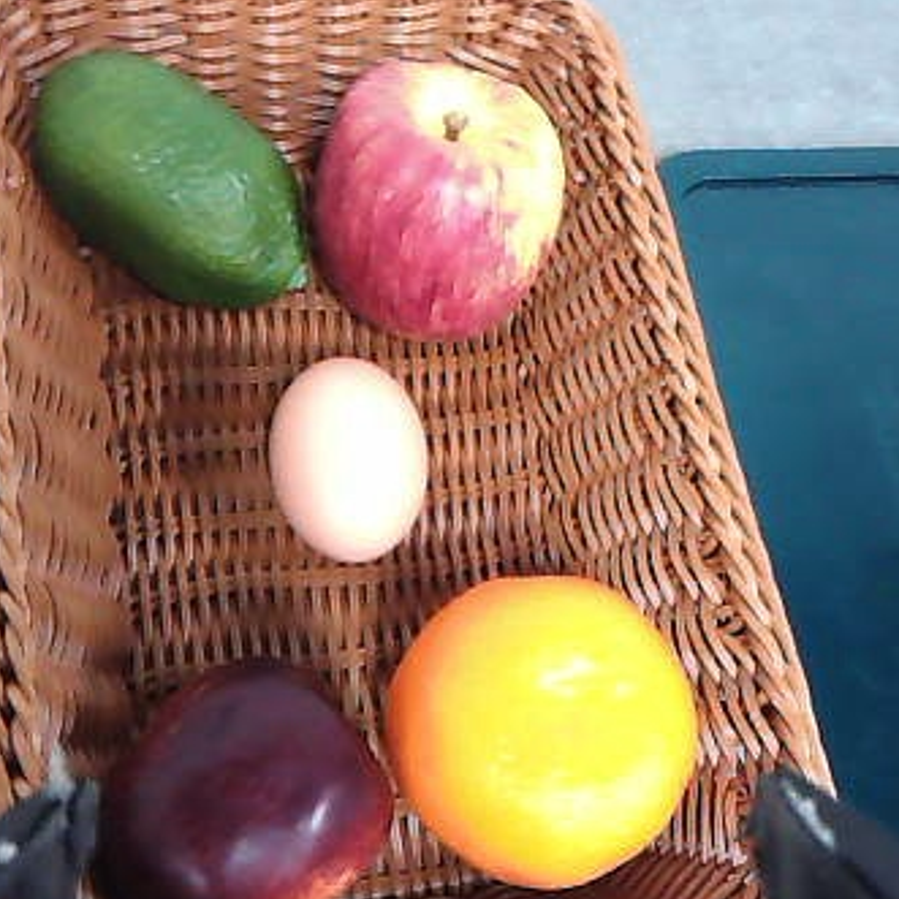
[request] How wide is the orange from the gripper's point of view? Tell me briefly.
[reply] Width-wise, the orange comes in at 7.4 centimetres.
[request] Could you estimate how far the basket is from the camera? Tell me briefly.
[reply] Relative to the camera, the basket sits at a depth of 34.2 centimetres.
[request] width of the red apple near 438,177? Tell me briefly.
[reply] A grasp on the red apple near 438,177 requires a jaw opening of about 6.6 centimetres.
